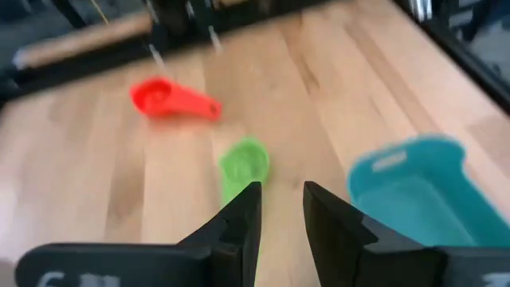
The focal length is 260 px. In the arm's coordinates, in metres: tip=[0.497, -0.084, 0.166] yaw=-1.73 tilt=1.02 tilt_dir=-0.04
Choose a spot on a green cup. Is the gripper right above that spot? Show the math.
Green cup: at (243, 163)
Going straight down, the gripper lands at: (303, 274)
Offset right in the image ~ -0.054 m
Offset up in the image ~ 0.113 m
Image right, in the arm's axes = (cos(yaw), sin(yaw)) = (cos(-1.73), sin(-1.73)) = (-0.159, -0.987)
Image up, in the arm's axes = (-sin(yaw), cos(yaw)) = (0.987, -0.159)
Move = offset right * image right + offset up * image up = -0.054 * (-0.159, -0.987) + 0.113 * (0.987, -0.159) = (0.120, 0.035) m
Goal = tip + move = (0.497, -0.084) + (0.120, 0.035) = (0.617, -0.049) m
Length of the move = sqrt(0.120**2 + 0.035**2) = 0.125 m
Lined up (within 0.02 m)? 0.125 >= 0.02, so no
